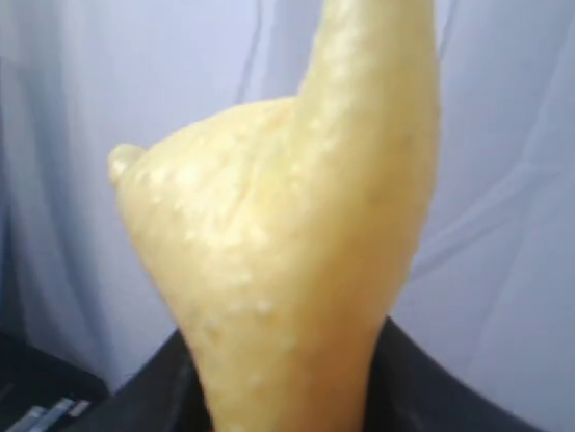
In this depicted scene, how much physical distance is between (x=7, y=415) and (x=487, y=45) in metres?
0.744

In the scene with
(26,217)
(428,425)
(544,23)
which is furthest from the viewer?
(26,217)

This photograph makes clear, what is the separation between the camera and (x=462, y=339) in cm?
46.7

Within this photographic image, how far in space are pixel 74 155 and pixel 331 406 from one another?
23.82 inches

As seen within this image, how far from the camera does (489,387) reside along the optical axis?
471 mm

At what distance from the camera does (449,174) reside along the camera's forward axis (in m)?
0.433

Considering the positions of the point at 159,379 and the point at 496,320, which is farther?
the point at 496,320

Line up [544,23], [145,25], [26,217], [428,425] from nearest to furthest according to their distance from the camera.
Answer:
[428,425], [544,23], [145,25], [26,217]

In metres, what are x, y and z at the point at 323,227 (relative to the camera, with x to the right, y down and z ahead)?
(0.005, 0.002, 0.074)

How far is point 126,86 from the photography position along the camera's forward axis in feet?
1.782

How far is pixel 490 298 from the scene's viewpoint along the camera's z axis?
17.64 inches

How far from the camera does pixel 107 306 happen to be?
65.8 cm

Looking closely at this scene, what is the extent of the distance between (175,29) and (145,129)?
111 mm

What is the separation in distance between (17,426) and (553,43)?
767 mm

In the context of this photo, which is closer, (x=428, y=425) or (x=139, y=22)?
(x=428, y=425)

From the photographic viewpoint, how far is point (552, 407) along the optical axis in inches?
17.97

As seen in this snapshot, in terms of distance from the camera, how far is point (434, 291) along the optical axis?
1.524ft

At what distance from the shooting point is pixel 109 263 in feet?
2.075

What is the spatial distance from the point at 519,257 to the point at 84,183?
1.575 feet

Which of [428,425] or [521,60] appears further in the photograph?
[521,60]

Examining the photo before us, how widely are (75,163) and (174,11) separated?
0.236 meters

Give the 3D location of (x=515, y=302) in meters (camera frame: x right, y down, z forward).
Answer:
(0.192, 0.073, 0.442)

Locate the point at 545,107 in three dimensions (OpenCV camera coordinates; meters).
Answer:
(0.197, -0.083, 0.395)
